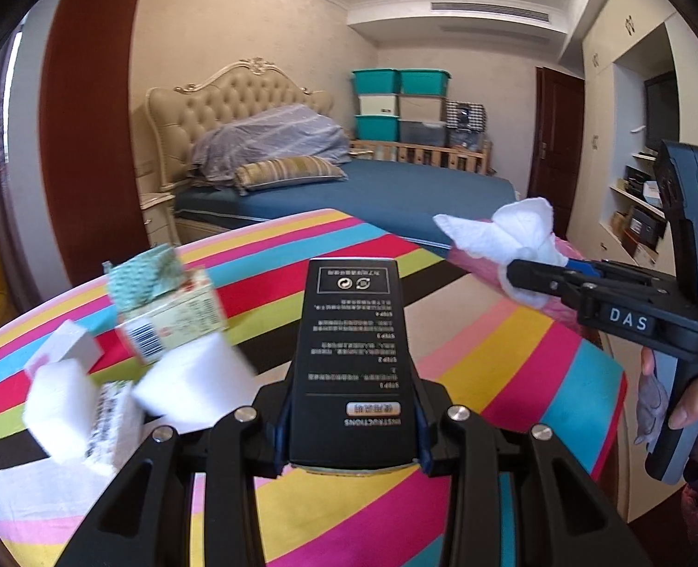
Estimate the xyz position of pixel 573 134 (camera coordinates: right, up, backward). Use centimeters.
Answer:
(285.0, 192.9, -242.1)

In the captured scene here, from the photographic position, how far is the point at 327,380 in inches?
3.53

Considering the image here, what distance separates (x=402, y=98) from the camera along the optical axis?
2862mm

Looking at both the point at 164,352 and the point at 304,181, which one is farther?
the point at 304,181

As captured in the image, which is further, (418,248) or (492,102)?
(492,102)

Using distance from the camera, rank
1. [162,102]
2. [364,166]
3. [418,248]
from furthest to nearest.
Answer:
[364,166] → [162,102] → [418,248]

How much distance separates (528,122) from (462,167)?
1407 mm

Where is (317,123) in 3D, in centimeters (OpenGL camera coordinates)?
(-24.1, 121.9, -193.6)

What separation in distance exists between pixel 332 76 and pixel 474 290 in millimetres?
3499

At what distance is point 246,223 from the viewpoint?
52.32 inches

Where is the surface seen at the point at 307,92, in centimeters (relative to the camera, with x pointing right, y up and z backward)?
(-43.4, 195.6, -244.1)

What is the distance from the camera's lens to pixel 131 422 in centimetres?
13.4

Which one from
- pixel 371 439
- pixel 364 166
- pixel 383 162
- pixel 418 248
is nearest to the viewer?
pixel 371 439

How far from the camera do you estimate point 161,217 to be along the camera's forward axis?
138.6cm

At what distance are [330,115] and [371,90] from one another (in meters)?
0.657

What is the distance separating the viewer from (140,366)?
205 mm

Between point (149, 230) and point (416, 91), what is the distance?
3.065m

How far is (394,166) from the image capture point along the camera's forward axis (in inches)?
78.94

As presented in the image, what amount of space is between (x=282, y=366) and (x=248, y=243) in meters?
0.268

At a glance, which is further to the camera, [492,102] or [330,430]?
[492,102]

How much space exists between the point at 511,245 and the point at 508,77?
166.15 inches

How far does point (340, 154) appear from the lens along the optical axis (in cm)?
216.9

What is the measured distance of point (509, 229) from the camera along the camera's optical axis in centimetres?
20.8
